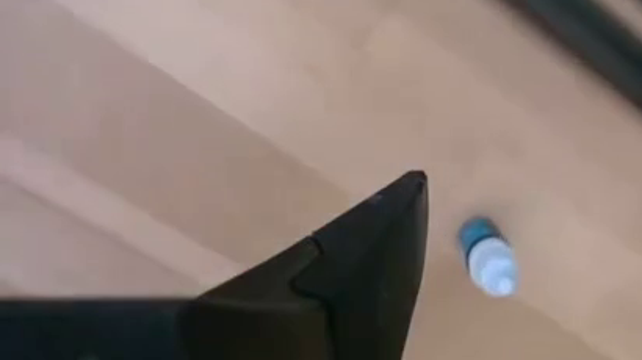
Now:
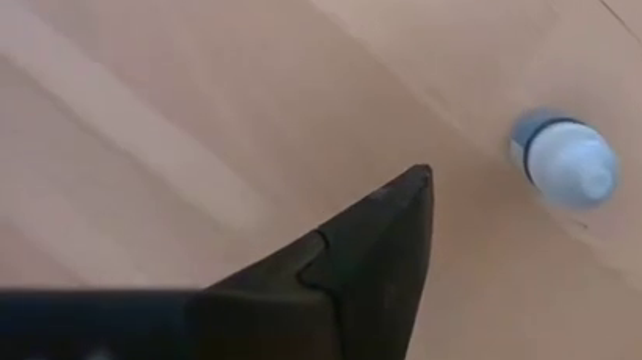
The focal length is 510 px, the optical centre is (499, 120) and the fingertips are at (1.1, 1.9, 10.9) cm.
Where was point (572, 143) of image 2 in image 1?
[495, 258]
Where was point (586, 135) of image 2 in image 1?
[503, 253]
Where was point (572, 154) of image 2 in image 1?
[494, 267]
